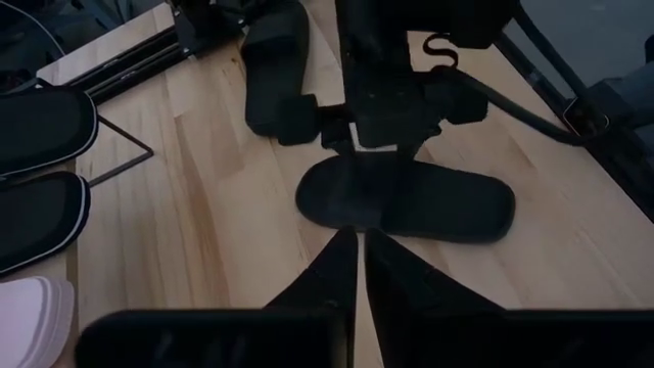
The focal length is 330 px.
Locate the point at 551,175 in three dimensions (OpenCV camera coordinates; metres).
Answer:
(0.248, -0.013, 0.366)

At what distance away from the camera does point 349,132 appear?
300 mm

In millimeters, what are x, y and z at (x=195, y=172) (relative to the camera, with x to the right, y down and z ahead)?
(-201, -22, 495)

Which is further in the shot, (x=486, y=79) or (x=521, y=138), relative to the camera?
(x=486, y=79)

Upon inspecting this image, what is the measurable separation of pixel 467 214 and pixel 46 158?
1.442 ft

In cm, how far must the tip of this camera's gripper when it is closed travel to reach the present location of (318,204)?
28.7

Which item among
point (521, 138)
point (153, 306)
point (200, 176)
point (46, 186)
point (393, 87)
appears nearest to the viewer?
point (393, 87)

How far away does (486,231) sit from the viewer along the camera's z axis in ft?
1.118

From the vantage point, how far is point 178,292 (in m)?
0.426

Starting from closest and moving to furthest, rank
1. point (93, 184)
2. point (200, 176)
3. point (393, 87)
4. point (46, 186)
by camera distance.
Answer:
point (393, 87) < point (46, 186) < point (200, 176) < point (93, 184)

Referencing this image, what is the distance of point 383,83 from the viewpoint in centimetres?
25.2

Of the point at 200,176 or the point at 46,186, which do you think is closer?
the point at 46,186

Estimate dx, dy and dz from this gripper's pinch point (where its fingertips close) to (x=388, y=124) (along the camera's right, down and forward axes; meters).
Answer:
(0.033, -0.065, 0.133)

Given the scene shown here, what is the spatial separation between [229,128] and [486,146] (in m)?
0.365

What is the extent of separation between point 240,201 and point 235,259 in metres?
0.078

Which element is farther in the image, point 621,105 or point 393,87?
point 621,105

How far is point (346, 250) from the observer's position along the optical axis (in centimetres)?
8.5

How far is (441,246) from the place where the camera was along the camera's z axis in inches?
14.42

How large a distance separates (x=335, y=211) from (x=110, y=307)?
1.100ft

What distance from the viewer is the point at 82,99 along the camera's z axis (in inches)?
13.88

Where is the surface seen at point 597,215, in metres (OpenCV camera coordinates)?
(0.279, 0.029, 0.340)

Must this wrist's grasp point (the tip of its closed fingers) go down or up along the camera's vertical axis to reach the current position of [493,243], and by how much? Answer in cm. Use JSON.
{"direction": "down", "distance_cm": 4.2}

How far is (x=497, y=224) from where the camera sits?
0.341 m

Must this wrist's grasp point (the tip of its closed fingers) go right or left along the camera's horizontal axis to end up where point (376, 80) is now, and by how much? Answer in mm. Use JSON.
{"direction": "right", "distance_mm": 26}

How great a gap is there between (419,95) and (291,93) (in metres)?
0.263

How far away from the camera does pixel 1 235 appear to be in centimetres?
29.8

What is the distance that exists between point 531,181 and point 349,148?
21.7 cm
